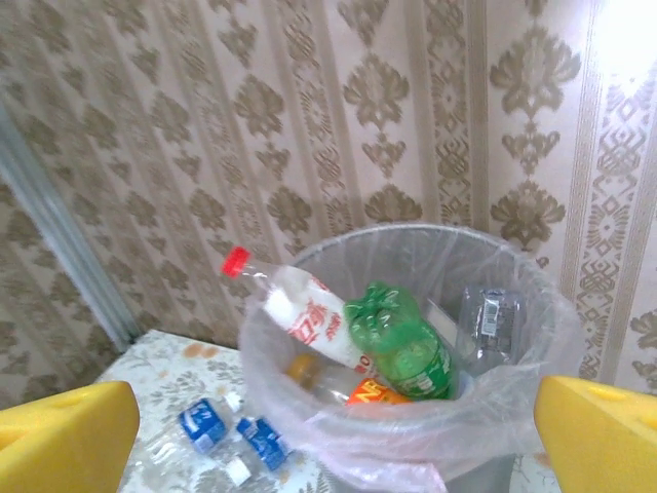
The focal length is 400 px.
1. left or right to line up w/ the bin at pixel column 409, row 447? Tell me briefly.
Easy: right.
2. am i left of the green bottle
Yes.
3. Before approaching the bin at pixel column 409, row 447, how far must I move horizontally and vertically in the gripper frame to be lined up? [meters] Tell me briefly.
It's 0.049 m to the right and 0.152 m down.
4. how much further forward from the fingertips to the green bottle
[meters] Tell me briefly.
Approximately 0.191 m.
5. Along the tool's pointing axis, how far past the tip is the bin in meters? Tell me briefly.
It's 0.107 m.
